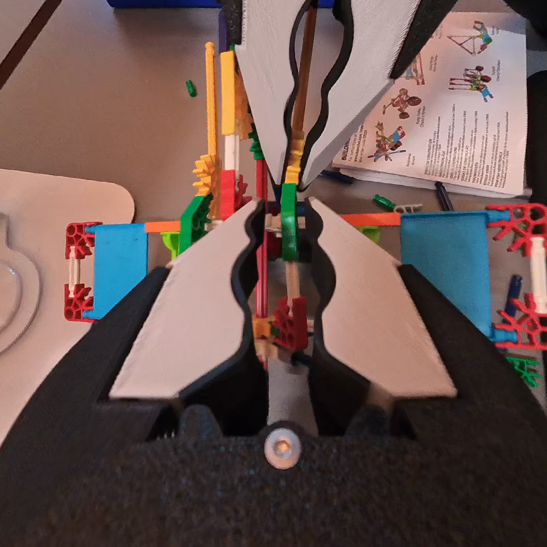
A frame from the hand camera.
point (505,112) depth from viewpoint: 24.7 centimetres
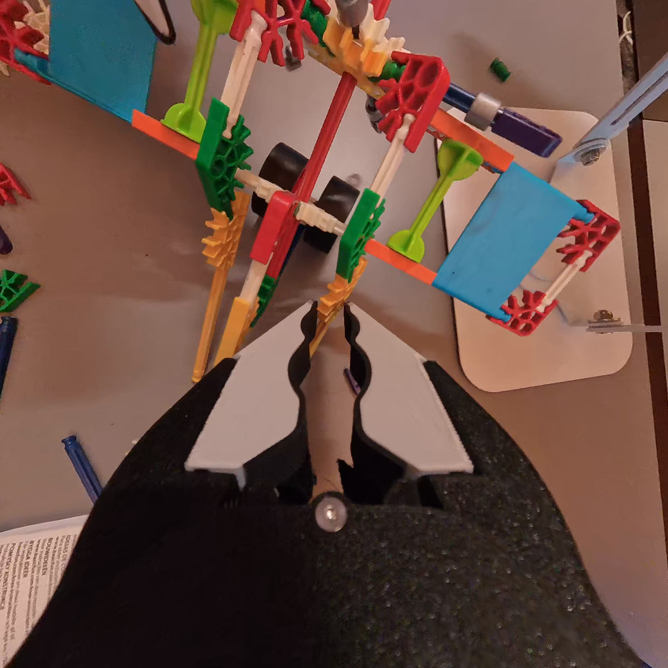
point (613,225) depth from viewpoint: 12.8 centimetres
